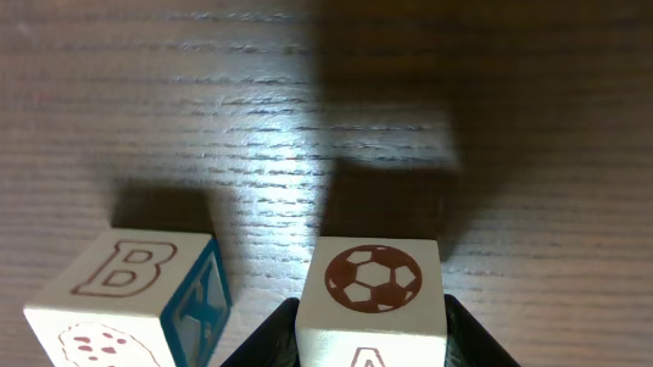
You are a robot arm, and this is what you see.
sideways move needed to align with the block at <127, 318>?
4.8 centimetres left

